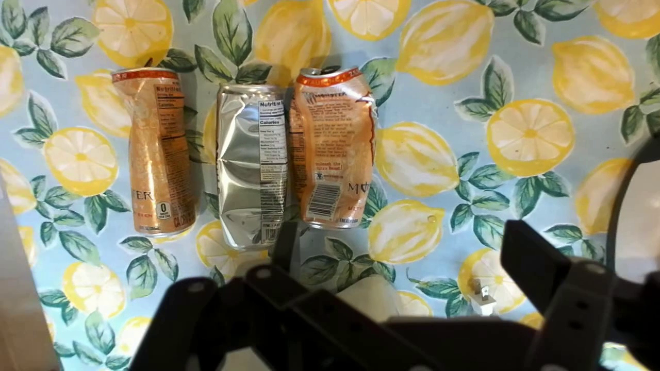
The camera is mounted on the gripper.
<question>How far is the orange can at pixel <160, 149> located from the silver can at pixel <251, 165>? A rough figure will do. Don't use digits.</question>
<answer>Eight centimetres</answer>
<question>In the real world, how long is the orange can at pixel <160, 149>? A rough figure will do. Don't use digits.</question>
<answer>Fifteen centimetres</answer>
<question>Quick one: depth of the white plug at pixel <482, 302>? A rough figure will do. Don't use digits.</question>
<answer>Thirty-nine centimetres</answer>
